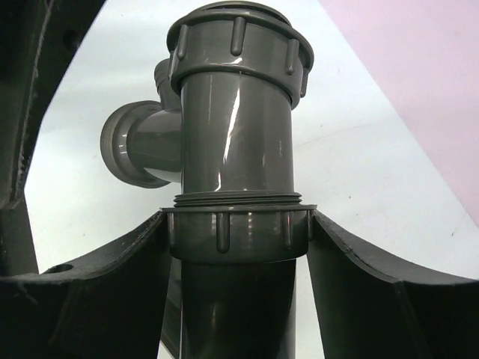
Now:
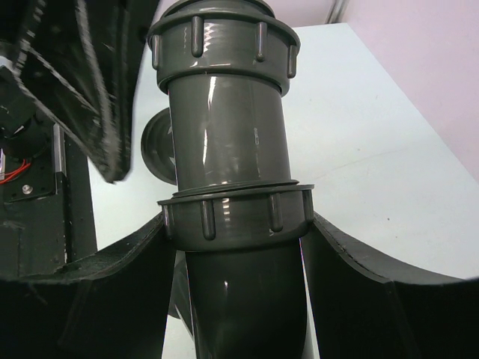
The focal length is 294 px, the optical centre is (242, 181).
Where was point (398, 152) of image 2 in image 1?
[359, 128]
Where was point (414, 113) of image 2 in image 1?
[374, 88]
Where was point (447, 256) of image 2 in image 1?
[403, 231]
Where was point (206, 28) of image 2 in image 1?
moved
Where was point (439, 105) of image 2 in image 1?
[399, 82]
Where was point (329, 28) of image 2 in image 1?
out of view
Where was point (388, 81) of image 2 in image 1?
[350, 54]
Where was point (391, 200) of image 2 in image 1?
[353, 178]
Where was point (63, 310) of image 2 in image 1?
on the gripper
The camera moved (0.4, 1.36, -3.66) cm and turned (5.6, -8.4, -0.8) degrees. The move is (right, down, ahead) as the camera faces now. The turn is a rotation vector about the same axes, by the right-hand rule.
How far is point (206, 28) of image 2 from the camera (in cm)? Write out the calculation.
Same point in image 1: it moved, so can't triangulate
Estimated depth ≈ 11.7 cm
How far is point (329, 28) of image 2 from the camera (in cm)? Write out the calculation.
Same point in image 1: out of view, so can't triangulate
Estimated depth ≈ 79.4 cm
